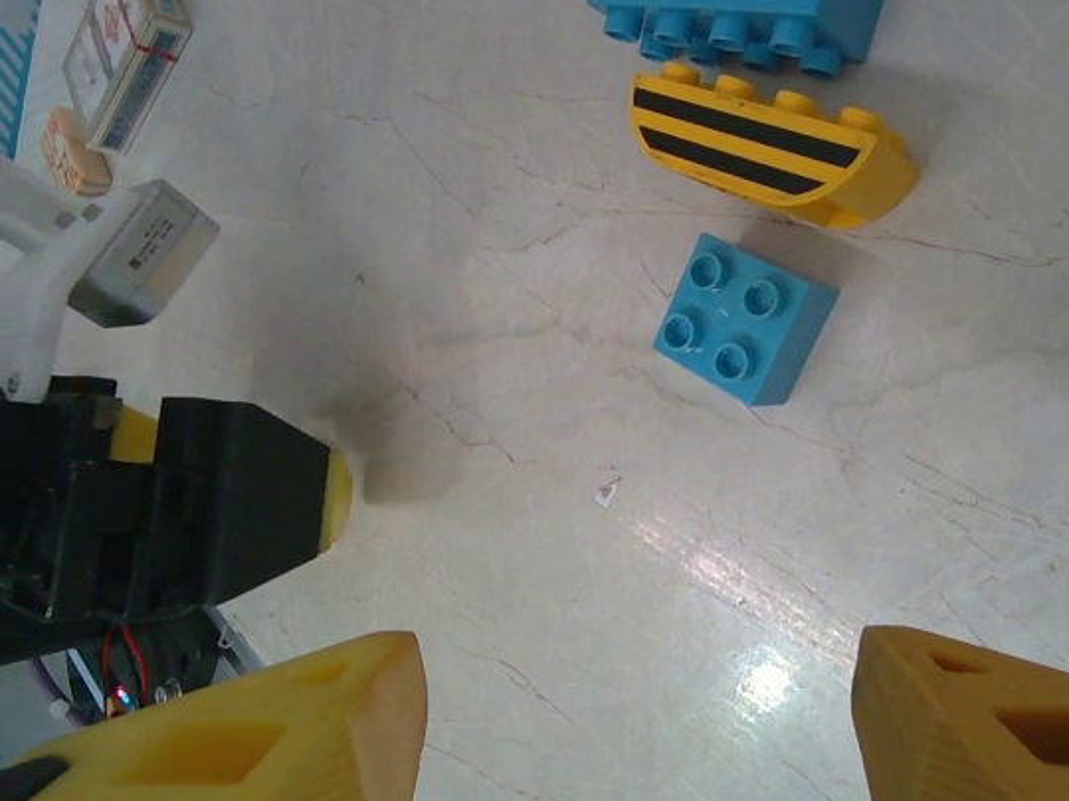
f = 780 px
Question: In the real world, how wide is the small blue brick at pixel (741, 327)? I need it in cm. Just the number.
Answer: 3.5

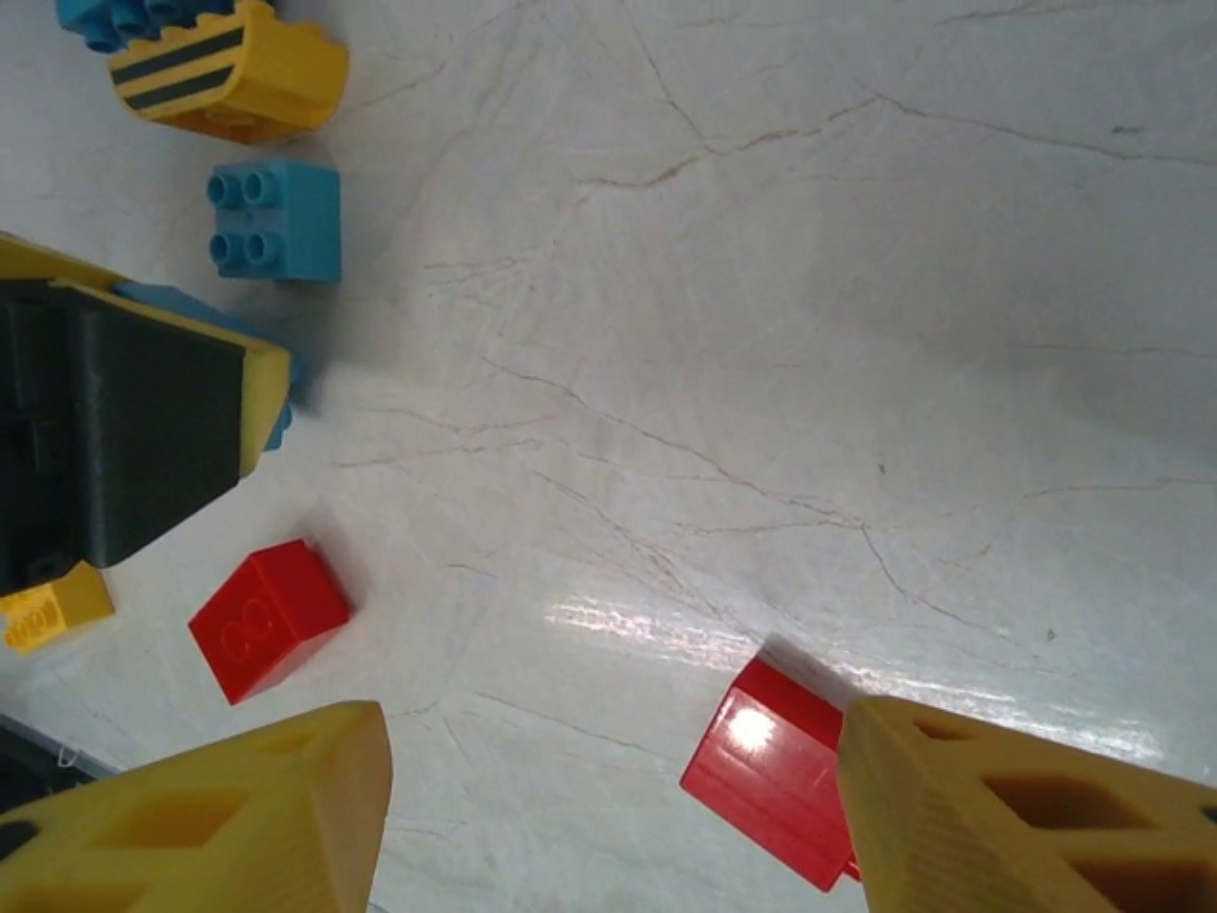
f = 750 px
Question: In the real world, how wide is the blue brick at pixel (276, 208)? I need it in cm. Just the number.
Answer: 3.6

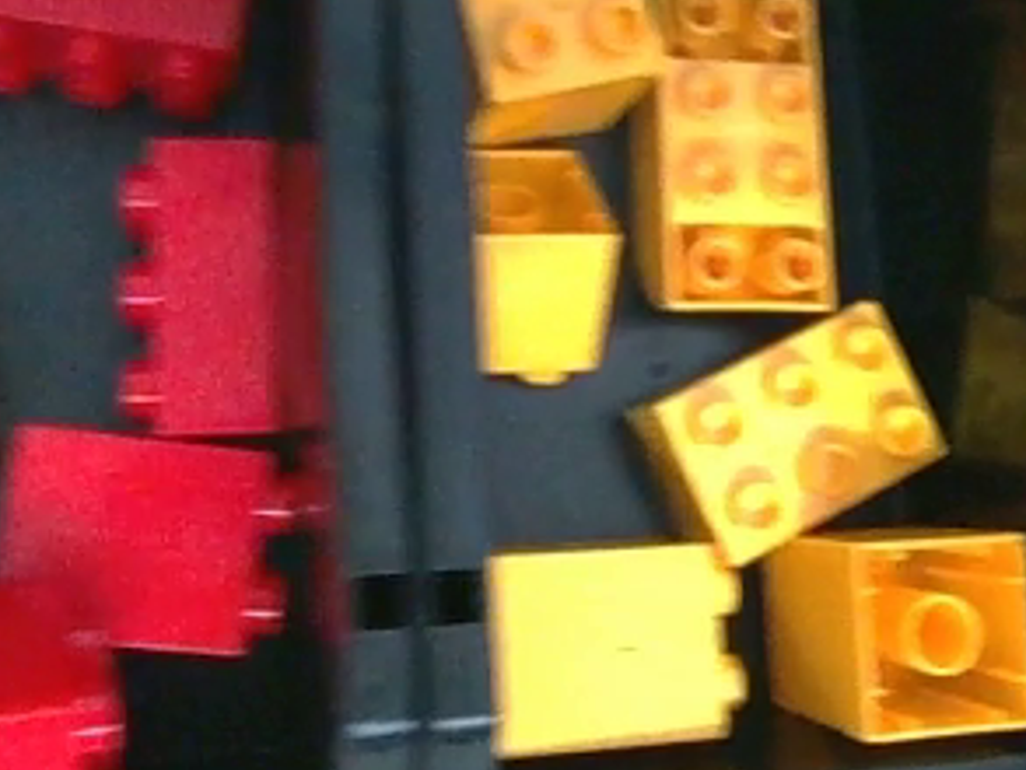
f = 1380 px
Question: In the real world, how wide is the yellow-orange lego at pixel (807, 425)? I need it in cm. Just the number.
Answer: 3.2

